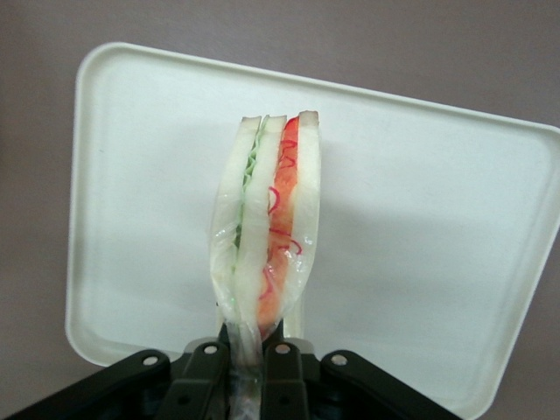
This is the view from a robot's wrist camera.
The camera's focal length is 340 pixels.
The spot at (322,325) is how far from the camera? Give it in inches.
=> Relative to the camera, the spot at (322,325) sits at a depth of 11.8 in.
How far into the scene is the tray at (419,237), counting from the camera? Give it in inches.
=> The scene depth at the tray at (419,237) is 11.0 in.
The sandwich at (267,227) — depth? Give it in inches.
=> The estimated depth of the sandwich at (267,227) from the camera is 6.0 in.
